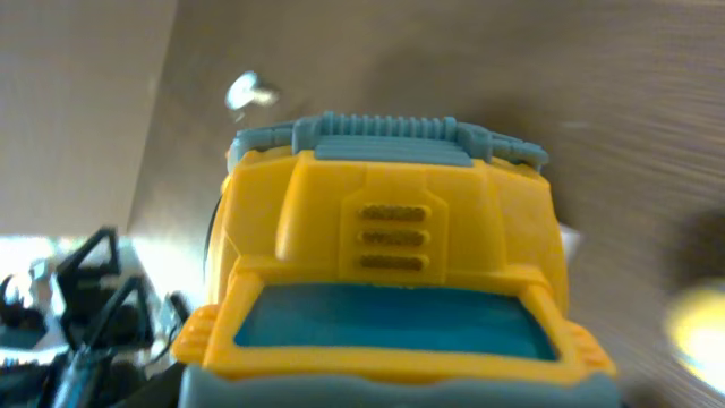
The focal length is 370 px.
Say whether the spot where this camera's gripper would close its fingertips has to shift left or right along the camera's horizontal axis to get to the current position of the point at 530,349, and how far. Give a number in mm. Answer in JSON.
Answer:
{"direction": "right", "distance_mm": 29}

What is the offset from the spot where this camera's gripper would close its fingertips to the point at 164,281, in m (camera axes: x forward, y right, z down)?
(0.653, -0.397, 0.127)

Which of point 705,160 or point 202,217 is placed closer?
point 705,160

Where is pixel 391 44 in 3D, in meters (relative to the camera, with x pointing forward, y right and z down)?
(0.384, 0.034, -0.165)

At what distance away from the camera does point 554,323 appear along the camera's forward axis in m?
0.063

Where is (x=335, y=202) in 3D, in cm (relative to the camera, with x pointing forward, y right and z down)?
(6.9, -0.4, 0.0)

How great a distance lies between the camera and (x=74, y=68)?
780 mm

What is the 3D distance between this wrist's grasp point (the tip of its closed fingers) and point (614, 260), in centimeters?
22.2

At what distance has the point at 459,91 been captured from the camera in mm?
325

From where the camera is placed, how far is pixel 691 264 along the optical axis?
0.214 metres

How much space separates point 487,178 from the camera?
0.238 feet

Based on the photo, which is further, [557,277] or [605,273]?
[605,273]

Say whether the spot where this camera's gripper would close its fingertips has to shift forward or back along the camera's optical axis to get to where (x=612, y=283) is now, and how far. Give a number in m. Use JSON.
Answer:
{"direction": "forward", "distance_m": 0.144}

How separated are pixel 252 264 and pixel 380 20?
1.282ft

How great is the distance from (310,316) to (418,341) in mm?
19

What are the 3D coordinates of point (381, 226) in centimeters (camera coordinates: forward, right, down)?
(6.8, 0.4, 0.4)

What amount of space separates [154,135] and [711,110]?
0.942 m

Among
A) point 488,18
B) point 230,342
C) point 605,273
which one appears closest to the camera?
point 230,342

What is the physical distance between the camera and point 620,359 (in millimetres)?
233

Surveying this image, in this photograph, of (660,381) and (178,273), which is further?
(178,273)

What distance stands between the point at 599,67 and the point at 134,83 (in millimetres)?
929

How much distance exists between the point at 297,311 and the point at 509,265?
41 mm

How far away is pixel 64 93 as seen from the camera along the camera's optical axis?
2.602 ft

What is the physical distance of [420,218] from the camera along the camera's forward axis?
67mm

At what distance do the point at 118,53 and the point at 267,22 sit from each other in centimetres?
47.5

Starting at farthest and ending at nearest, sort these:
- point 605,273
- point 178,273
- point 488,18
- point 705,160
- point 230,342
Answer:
1. point 178,273
2. point 488,18
3. point 605,273
4. point 705,160
5. point 230,342

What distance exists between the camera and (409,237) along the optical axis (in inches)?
2.64
